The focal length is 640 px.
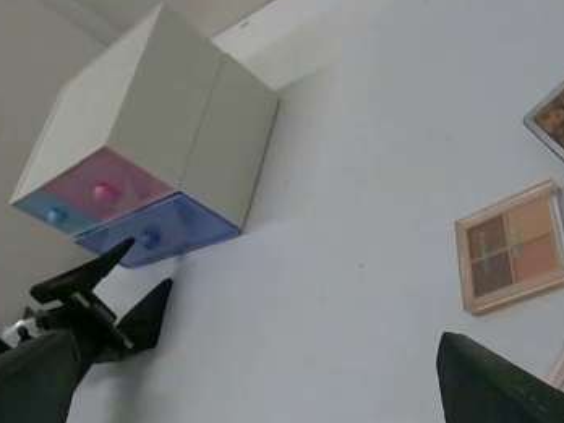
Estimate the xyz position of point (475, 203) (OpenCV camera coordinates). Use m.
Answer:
(0.129, -0.005, 0.428)

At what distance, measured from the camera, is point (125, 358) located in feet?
2.245

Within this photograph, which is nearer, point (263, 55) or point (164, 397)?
point (164, 397)

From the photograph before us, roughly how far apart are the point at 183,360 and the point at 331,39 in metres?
0.368

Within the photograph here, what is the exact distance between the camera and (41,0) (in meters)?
0.956

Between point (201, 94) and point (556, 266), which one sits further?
point (201, 94)

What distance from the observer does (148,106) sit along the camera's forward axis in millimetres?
591

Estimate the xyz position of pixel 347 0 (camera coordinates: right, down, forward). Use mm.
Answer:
(71, -229, 715)

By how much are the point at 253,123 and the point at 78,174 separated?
0.611 feet

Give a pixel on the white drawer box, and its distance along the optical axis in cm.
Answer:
(175, 125), 60.7 cm

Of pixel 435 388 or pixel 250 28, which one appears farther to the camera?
pixel 250 28

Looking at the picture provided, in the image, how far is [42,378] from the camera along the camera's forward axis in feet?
0.422

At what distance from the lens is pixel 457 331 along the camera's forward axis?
386mm

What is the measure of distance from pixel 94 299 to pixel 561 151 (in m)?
0.431

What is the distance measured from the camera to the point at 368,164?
1.760 ft

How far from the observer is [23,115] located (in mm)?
906

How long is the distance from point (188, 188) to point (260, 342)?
0.166m

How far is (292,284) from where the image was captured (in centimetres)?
53.1
